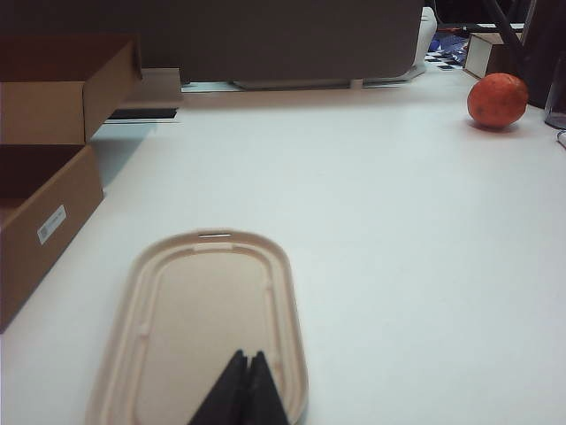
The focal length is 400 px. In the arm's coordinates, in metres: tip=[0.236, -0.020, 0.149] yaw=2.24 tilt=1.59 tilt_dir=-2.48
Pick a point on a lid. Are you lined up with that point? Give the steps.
Lid: pixel (208, 323)
Going straight down, the gripper lands: below the image
Error right in the image ≈ -0.049 m
Error up in the image ≈ 0.140 m
Image right, in the arm's axes = (cos(yaw), sin(yaw)) = (cos(2.24), sin(2.24)) = (-0.620, 0.784)
Image up, in the arm's axes = (-sin(yaw), cos(yaw)) = (-0.784, -0.620)
Move = error right × image right + error up × image up = -0.049 × (-0.620, 0.784) + 0.140 × (-0.784, -0.620) = (-0.079, -0.125) m
New position = tip + move = (0.236, -0.020) + (-0.079, -0.125) = (0.157, -0.145) m
Distance to move = √((-0.079)² + (-0.125)²) = 0.148 m
Lined up (within 0.02 m)? 0.148 ≥ 0.02, so no
